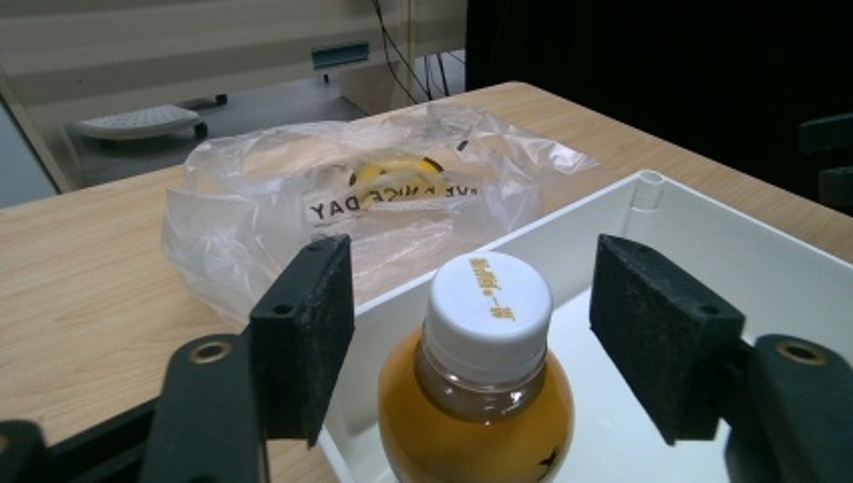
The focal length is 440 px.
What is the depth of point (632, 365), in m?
0.09
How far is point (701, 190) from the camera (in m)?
0.47
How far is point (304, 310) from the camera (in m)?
0.07
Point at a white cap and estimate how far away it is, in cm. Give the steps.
Location: (487, 323)
Edge pixels: (429, 309), (548, 326)
Apparent size = sqrt((548 - 429)^2 + (326 - 309)^2) = 120 px
True size: about 2.3 cm
Distance = focal length * true size / apparent size = 440 * 2.3 / 120 = 8.4 cm
